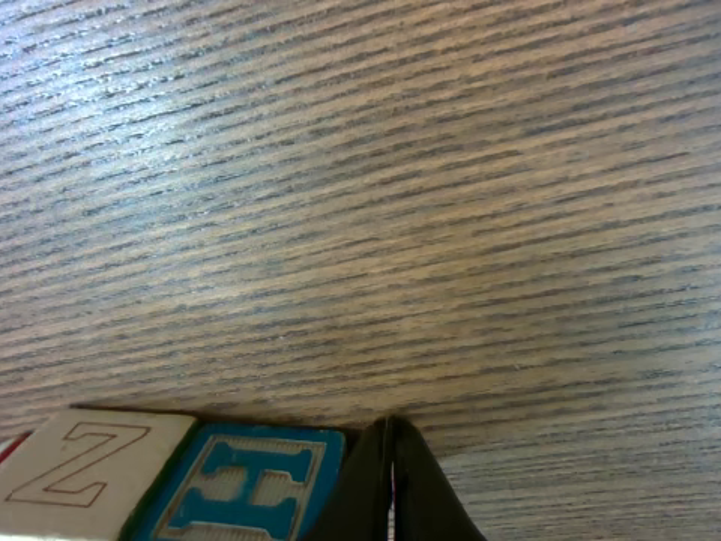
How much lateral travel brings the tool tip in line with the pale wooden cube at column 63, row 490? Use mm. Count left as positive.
55
